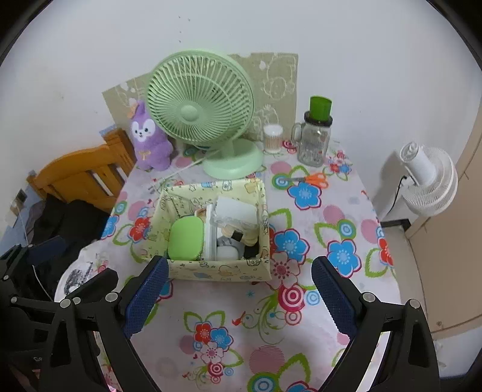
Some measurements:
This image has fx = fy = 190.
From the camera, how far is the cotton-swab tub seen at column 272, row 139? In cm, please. 47.9 centimeters
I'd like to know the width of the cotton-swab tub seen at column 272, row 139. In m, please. 0.055 meters
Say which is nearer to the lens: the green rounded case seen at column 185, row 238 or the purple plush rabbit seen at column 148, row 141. The green rounded case
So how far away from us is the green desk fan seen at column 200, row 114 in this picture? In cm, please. 28.8 centimeters
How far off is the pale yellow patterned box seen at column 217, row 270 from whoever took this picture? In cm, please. 24.7 centimeters
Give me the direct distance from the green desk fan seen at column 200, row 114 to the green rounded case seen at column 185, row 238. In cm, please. 22.2 centimeters
